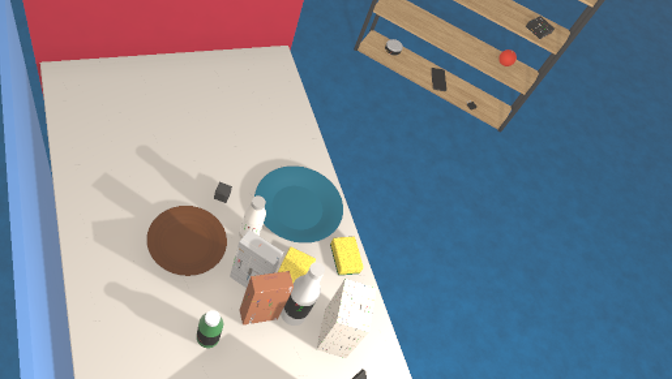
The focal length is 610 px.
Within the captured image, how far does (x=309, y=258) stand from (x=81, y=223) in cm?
53.9

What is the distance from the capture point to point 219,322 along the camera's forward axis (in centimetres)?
121.7

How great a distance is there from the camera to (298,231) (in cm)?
149.4

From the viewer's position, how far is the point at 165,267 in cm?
133.1

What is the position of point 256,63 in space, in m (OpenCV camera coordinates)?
(-0.233, -0.366, 1.776)

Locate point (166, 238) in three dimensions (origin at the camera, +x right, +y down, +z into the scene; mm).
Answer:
(-396, 115, 1389)

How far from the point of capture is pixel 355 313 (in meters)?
1.23

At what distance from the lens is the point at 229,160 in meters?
1.56

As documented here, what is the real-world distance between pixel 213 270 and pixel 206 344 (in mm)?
189

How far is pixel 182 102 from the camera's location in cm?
162.8

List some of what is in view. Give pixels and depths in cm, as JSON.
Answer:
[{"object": "plate", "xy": [187, 240], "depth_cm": 140.2}, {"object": "box", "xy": [255, 258], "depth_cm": 126.1}, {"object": "bottle", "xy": [253, 216], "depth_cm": 135.4}]

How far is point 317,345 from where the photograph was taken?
1.34m

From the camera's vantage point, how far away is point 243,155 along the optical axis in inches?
62.33
